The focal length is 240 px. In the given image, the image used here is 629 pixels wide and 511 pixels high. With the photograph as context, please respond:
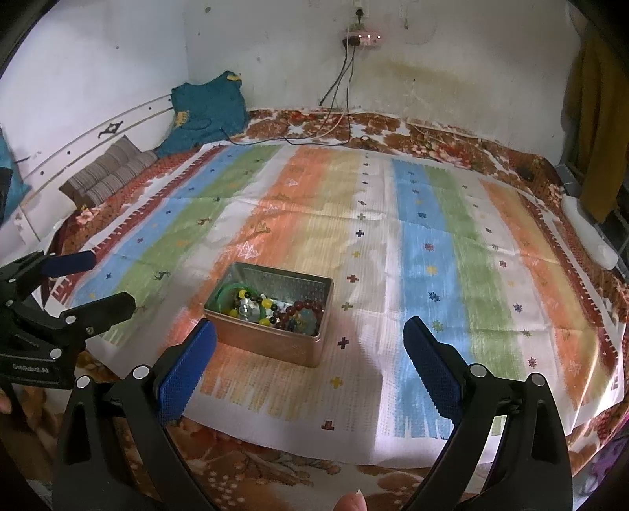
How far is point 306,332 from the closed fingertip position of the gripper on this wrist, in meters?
0.189

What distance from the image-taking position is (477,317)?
0.318 metres

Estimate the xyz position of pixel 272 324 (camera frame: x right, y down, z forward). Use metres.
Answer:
(-0.055, 0.089, 0.310)

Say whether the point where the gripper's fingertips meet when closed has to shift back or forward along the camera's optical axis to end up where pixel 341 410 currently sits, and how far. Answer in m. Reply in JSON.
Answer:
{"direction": "forward", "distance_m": 0.092}

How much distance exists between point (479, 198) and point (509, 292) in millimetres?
374

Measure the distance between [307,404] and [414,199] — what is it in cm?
51.8

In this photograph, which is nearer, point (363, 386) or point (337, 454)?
point (337, 454)

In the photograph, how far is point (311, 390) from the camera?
246mm

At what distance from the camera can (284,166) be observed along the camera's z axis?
0.677 metres

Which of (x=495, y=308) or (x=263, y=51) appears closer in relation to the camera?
(x=495, y=308)

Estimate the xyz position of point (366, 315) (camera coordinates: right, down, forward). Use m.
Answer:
(0.072, 0.080, 0.319)

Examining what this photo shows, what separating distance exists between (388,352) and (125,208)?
0.737m

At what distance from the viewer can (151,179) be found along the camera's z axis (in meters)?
0.667

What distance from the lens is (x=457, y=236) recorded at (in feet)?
1.512

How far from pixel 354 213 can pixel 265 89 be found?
976 millimetres

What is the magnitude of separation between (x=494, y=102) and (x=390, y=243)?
102.3cm

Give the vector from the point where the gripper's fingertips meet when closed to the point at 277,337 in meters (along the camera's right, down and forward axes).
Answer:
(-0.039, 0.049, 0.116)

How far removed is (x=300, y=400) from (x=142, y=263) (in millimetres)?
385

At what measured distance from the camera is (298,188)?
58.4 cm

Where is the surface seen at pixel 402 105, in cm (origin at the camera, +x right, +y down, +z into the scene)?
(41.1, -70.0, 90.1)

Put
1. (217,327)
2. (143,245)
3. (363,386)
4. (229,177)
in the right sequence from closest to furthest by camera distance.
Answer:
1. (363,386)
2. (217,327)
3. (143,245)
4. (229,177)

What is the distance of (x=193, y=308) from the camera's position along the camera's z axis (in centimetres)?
31.7

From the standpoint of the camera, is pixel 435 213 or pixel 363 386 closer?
pixel 363 386

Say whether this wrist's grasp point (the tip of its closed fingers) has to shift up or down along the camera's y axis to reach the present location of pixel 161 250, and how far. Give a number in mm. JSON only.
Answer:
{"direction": "up", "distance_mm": 49}

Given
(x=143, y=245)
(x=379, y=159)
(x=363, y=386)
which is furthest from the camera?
(x=379, y=159)

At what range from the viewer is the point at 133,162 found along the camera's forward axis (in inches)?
27.14

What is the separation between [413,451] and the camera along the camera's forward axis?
0.579ft
